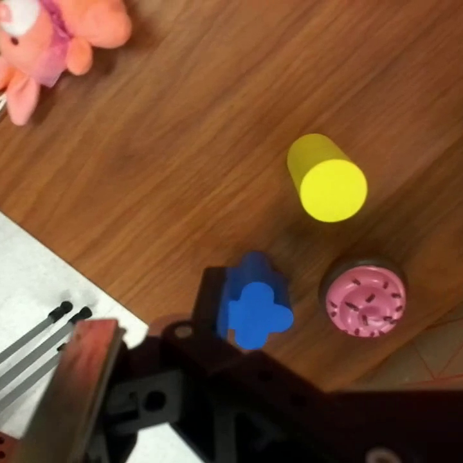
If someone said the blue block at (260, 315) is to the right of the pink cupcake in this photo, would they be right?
no
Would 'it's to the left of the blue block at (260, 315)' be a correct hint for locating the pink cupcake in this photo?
no
